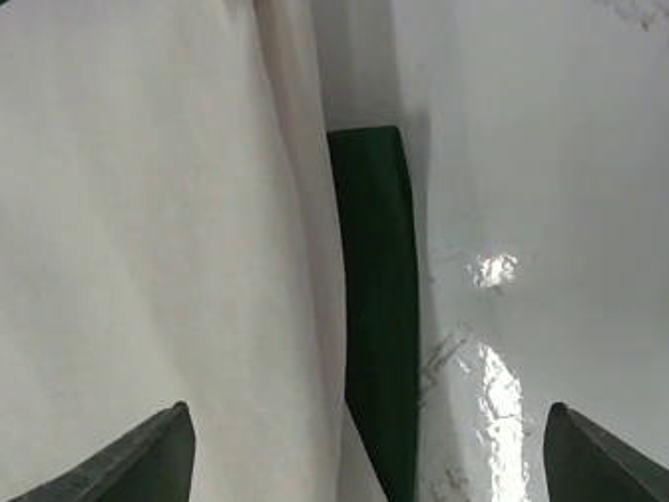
What is the fingertip distance to the cream-white t-shirt at 22,220?

Around 0.133m

Say whether the dark green t-shirt at 377,279 is less than 0.1m from the pincer tips.

Yes

